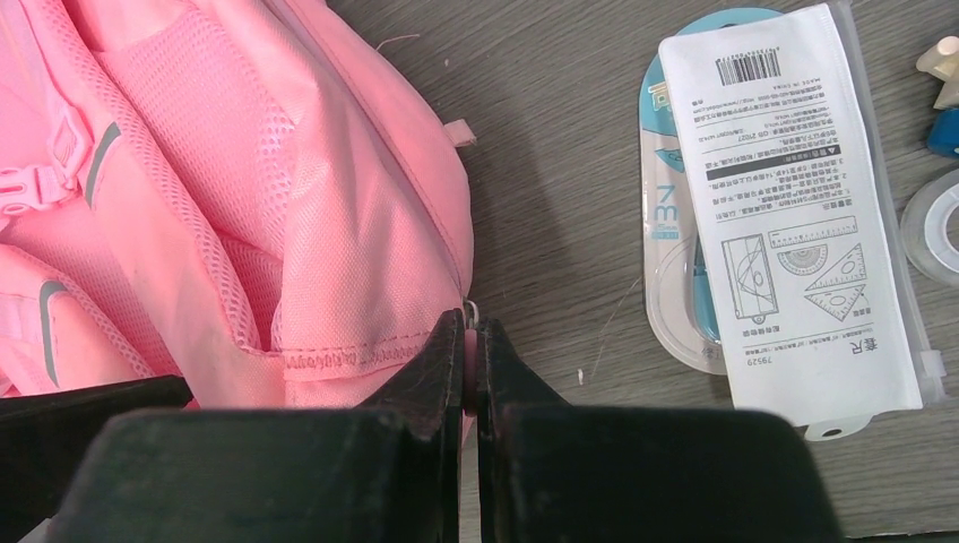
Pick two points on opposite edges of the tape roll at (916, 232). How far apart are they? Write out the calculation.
Real size ~ 3.9 cm
Edges: (929, 182), (929, 278)
Apparent size = 278 - 182 = 96 px
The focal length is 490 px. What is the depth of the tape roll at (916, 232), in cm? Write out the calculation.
Depth = focal length * real size / apparent size = 490 * 3.9 / 96 = 19.9 cm
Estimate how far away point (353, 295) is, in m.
0.148
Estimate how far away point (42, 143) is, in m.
0.263
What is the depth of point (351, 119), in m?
0.166
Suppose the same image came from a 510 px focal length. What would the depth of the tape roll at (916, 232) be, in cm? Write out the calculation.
Depth = focal length * real size / apparent size = 510 * 3.9 / 96 = 20.7 cm
